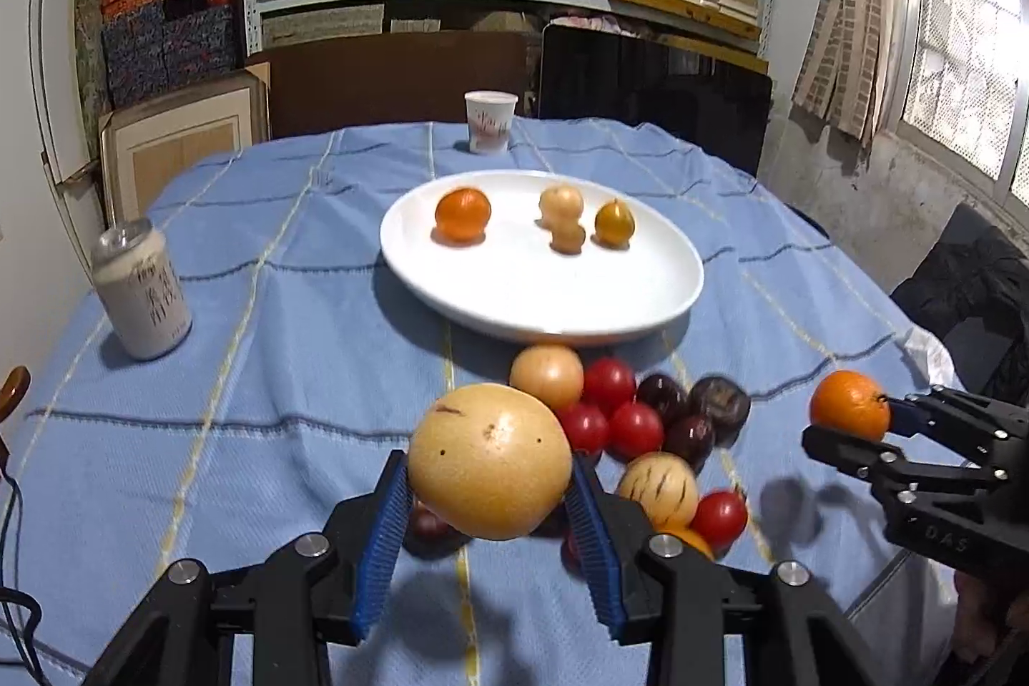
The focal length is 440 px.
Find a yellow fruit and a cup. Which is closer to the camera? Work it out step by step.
Yellow fruit: at (490, 461), depth: about 10.3 cm
Cup: at (490, 123), depth: about 53.3 cm
Comparison: 10.3 < 53.3
Closer: yellow fruit
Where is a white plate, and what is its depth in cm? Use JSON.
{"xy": [666, 291], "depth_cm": 32.4}
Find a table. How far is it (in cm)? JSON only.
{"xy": [265, 398], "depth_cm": 23.9}
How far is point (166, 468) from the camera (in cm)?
19.7
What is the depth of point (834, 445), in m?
0.151
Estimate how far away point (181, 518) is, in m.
0.177
